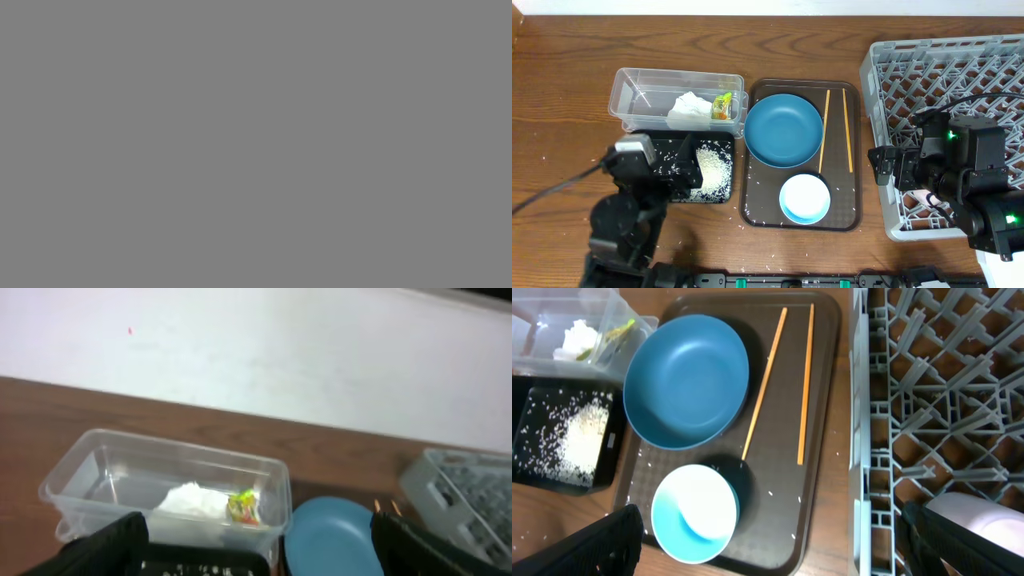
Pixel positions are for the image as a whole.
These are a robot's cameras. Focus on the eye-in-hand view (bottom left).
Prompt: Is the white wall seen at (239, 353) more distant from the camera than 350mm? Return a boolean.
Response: true

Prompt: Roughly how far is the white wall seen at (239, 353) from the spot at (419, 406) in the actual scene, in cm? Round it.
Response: 50cm

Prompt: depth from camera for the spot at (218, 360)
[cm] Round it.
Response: It's 60cm away.

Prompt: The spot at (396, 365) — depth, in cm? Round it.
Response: I'd estimate 62cm.

